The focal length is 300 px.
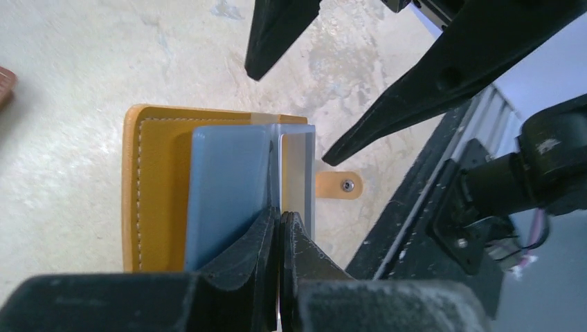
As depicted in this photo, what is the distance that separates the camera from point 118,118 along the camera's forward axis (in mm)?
199

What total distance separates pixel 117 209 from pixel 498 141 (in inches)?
20.51

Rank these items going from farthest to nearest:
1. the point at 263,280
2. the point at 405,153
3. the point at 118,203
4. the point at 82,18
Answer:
the point at 405,153
the point at 82,18
the point at 118,203
the point at 263,280

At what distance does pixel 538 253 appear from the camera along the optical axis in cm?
39.0

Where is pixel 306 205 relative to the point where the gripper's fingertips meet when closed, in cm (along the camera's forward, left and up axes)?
(3.5, -1.3, 0.1)

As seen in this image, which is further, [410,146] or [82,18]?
[410,146]

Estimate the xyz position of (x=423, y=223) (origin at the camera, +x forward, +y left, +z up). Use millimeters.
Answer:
(307, -130, -57)

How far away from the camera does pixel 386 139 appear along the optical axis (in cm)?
33.6

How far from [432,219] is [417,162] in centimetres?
7.2

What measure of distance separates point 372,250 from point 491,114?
0.38m

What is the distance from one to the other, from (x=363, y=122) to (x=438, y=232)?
223mm

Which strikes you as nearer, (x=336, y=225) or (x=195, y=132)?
(x=195, y=132)

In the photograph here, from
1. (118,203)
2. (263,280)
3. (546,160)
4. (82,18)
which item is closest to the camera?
(263,280)

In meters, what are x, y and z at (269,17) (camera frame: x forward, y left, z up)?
(0.141, 0.013, 0.071)

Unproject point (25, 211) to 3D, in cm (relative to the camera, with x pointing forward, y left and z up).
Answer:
(15.7, 14.5, -2.3)

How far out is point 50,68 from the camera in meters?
0.19

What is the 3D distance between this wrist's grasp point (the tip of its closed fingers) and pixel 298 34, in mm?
103

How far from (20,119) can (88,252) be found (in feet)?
0.29

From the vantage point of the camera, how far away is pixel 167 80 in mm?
228

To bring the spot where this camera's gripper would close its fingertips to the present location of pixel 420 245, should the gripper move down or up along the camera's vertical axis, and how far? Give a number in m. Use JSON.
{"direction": "down", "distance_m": 0.053}

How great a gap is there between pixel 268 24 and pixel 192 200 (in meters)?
0.10

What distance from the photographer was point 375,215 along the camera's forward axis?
0.28 m

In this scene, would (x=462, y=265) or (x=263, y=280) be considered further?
(x=462, y=265)

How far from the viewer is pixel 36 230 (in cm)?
15.6

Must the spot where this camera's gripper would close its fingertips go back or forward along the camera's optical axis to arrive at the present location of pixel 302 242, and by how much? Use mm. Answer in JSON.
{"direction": "back", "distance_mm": 50}

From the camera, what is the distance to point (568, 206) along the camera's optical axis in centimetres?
26.8

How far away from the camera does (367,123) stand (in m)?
0.13
